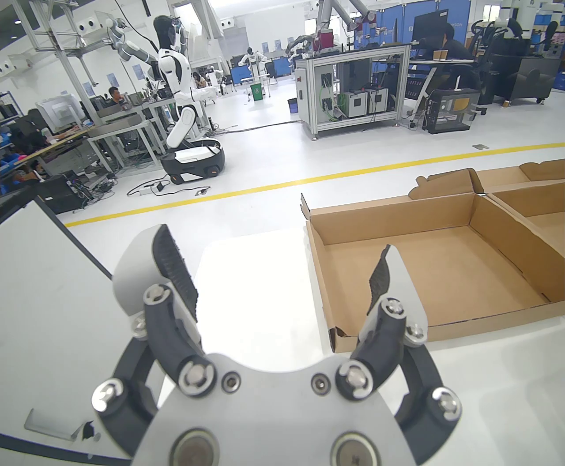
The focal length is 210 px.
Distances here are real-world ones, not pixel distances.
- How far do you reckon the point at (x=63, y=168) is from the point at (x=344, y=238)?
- 397.1 centimetres
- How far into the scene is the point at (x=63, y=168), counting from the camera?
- 273.6 centimetres
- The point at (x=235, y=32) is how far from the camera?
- 515.5 centimetres
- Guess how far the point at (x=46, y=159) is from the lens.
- 250.7 centimetres
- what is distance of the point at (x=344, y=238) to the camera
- 42.0 centimetres
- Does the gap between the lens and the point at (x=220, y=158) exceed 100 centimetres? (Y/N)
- Y
